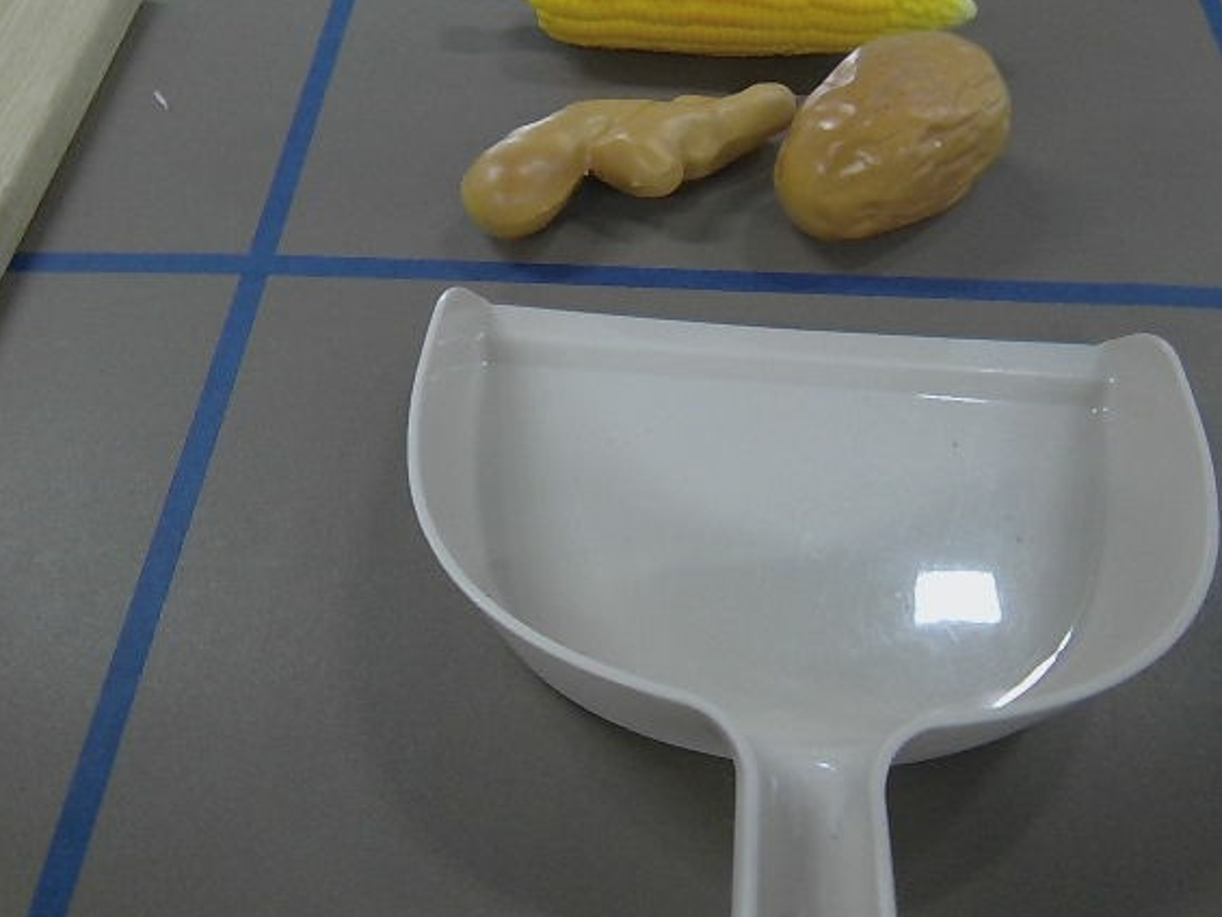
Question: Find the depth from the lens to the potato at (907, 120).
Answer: 0.339 meters.

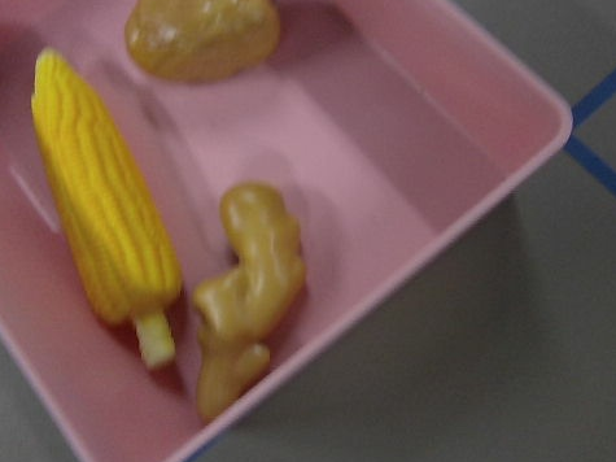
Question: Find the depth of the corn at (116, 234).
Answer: 0.314 meters.

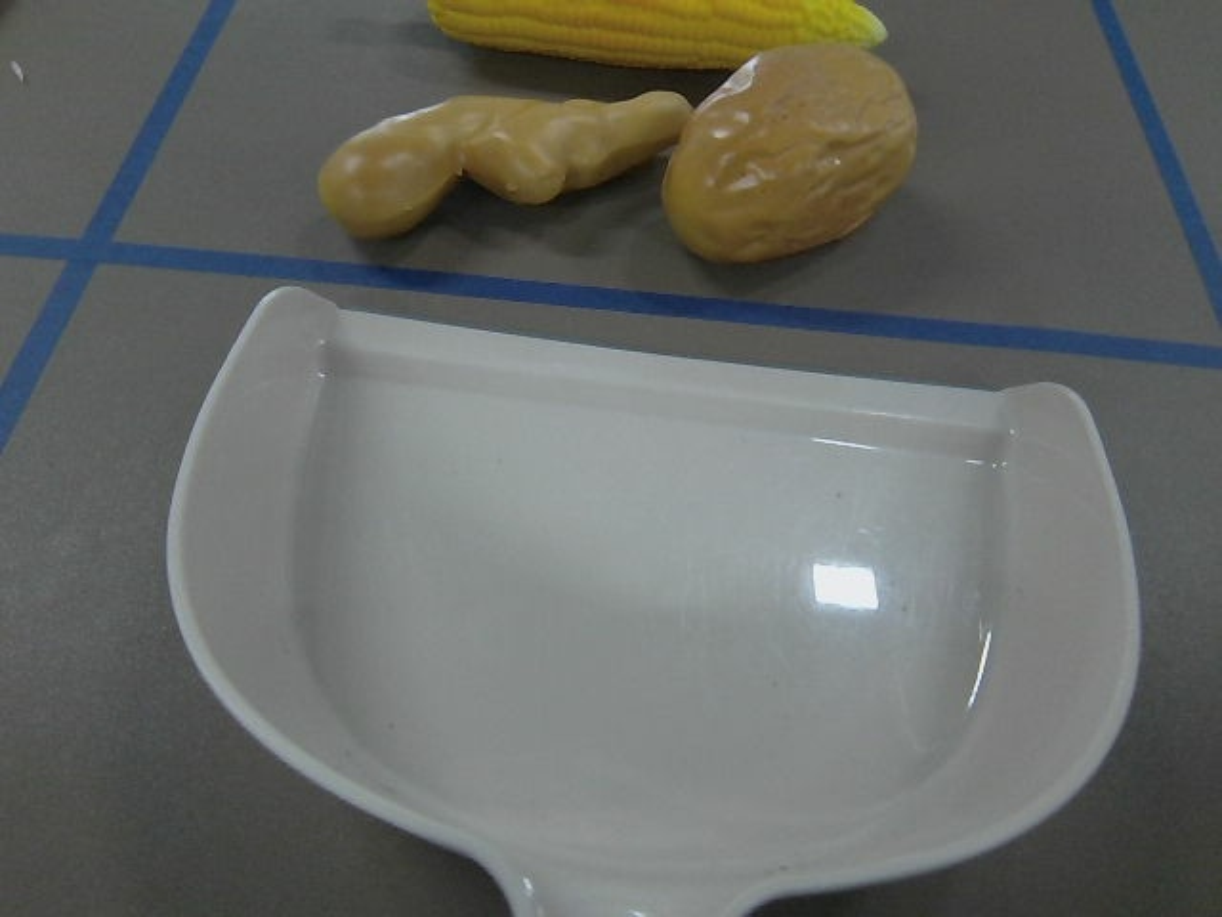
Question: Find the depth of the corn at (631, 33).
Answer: 0.344 meters.

